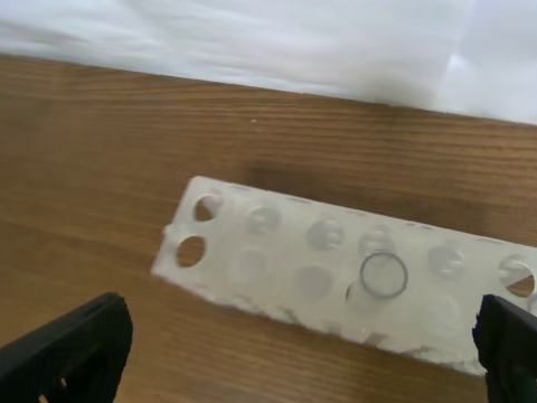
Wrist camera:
Q: tcp to the test tube near (385, 274) along the approach axis, how far
A) 0.113 m B) 0.057 m
A: B
Q: How far does the TCP still need to travel forward to reach the level of the rack near (280, 263)?
A) 0.065 m B) 0.031 m C) 0.136 m
A: A
Q: Is the rack near (280, 263) on the gripper's right or left side?
A) right B) left
A: B
Q: How far across, left or right, is the test tube near (385, 274) from the jaws?
A) left by 0.036 m B) right by 0.036 m
A: B
